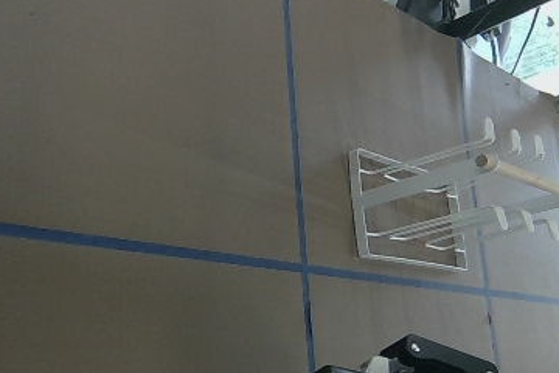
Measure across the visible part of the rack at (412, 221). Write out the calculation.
Actual size ≈ 22.1 cm
Edges: (354, 222), (546, 178)
Size in pixels = sqrt((546 - 354)^2 + (222 - 178)^2) = 197 px
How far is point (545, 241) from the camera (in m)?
1.221
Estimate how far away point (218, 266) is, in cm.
67.9
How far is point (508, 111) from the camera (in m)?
1.230
